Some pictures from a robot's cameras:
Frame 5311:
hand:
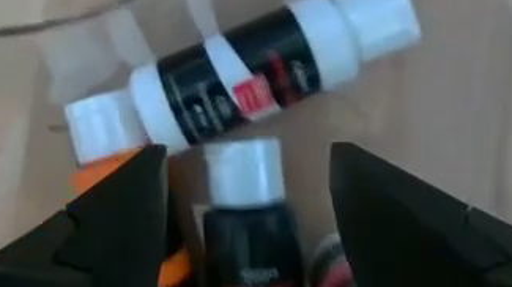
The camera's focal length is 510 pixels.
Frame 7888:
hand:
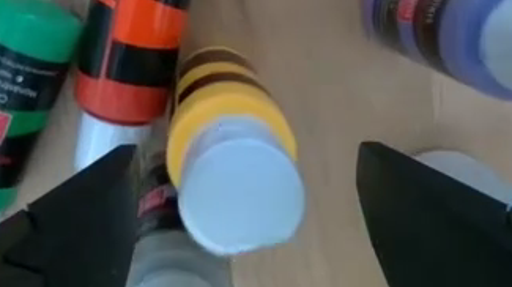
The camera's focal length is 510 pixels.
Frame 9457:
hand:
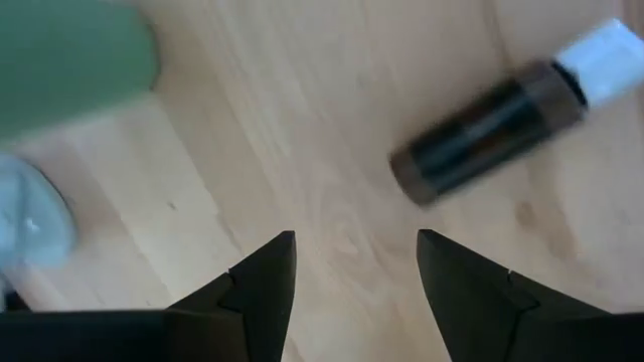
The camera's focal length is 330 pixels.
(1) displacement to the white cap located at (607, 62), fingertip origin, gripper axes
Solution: right by 0.102 m, up by 0.057 m, forward by 0.041 m
